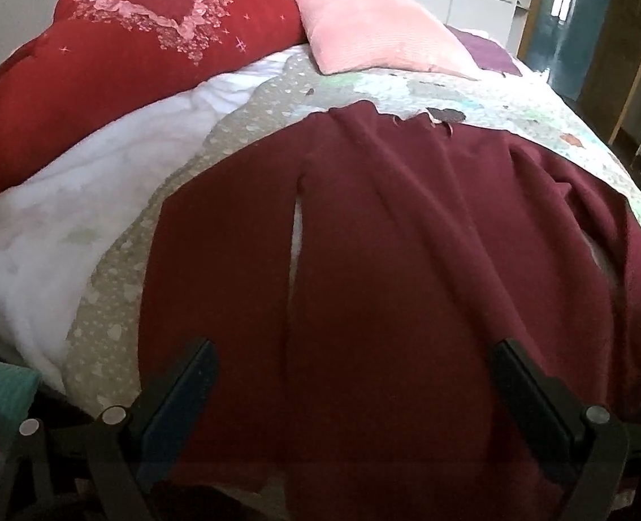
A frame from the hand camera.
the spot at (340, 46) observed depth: 0.6 meters.
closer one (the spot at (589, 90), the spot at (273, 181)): The spot at (273, 181).
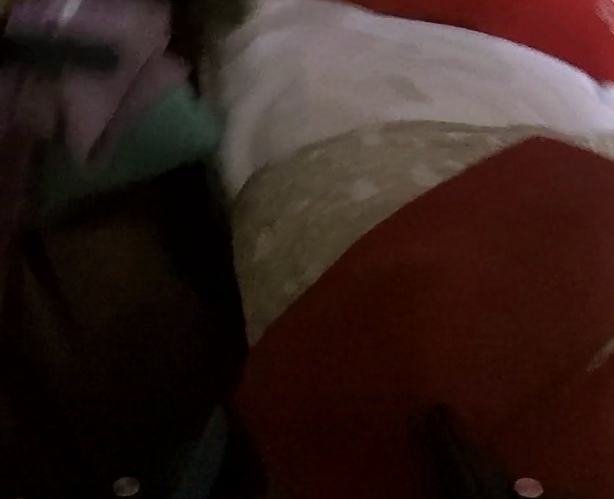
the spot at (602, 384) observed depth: 0.1 meters.
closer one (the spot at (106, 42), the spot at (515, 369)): The spot at (515, 369).
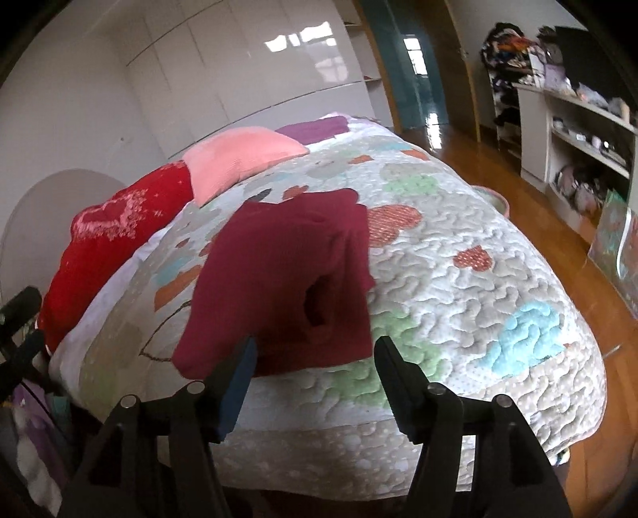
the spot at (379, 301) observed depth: 0.2 meters.
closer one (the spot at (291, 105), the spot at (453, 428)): The spot at (453, 428).
